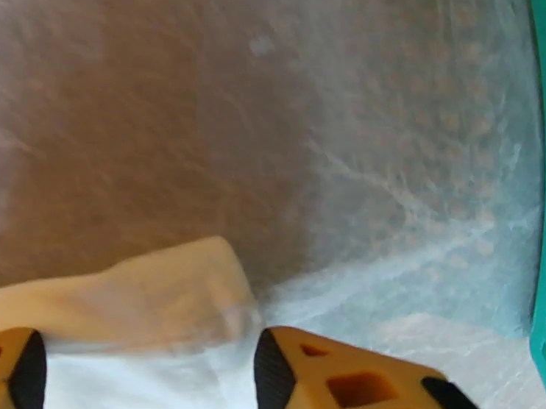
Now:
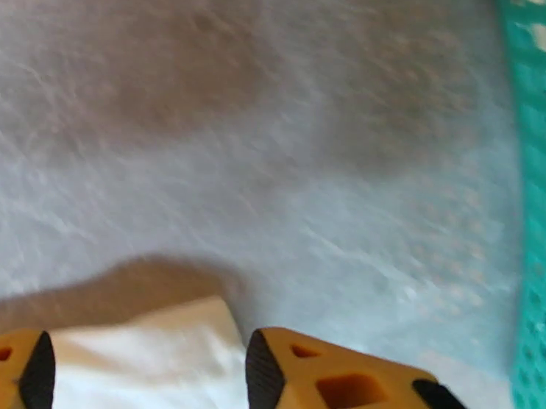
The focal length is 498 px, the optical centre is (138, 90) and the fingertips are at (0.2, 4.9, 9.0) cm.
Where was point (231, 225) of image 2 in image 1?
[217, 135]
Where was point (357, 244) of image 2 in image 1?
[368, 163]
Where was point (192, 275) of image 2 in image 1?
[167, 201]
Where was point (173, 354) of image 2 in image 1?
[164, 310]
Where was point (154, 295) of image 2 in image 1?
[119, 230]
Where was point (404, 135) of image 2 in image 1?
[417, 31]
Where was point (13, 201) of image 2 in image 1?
out of view
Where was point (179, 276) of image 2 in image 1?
[151, 203]
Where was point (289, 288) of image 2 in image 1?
[288, 219]
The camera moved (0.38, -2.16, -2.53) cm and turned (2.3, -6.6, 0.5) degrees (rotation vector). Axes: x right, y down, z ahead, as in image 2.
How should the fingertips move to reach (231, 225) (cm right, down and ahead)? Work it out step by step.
Match in image 1: (217, 135)
Lens distortion: too large to triangulate
Estimated depth: about 12.1 cm
Right of the camera: about 2.4 cm
Down from the camera: about 3.4 cm
Offset = (right, down, depth) - fingertips = (2.4, 3.4, 12.1) - (0.2, 4.9, 9.0) = (2.2, -1.5, 3.1) cm
Between the fingers? no
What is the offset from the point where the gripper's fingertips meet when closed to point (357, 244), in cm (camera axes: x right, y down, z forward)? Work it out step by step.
Match in image 1: (368, 163)
Lens distortion: small
With the camera's turn undone = (368, 163) rotated by (-2.3, 6.6, -0.5) degrees = (445, 187)
Disparity in x = 445 - 357 = 88 px
Pixels from centre = 445 - 138 = 307 px
Depth = (focal length * move right - pixels from centre * move ahead) / disparity = (498 * 0.38 - 307 * (-2.53)) / 88 = (189.24 - (-776.71)) / 88 = 965.95 / 88 = 11.0 cm
Right of the camera: about 5.4 cm
Down from the camera: about 3.8 cm
Offset = (right, down, depth) - fingertips = (5.4, 3.8, 11.0) - (0.2, 4.9, 9.0) = (5.2, -1.1, 2.0) cm
Between the fingers? no
